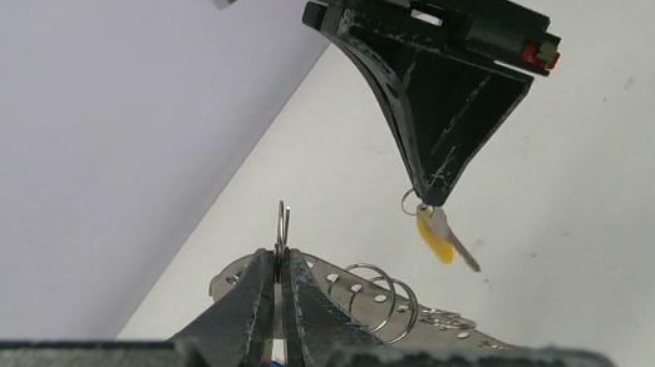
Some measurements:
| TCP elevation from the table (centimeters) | 27.4 |
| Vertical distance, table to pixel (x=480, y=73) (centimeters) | 22.6 |
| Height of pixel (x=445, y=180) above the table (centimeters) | 18.1 |
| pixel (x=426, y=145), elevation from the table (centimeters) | 20.8 |
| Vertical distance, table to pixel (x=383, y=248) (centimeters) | 0.0 |
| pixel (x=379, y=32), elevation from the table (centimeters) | 27.7 |
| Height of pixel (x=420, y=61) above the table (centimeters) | 25.1 |
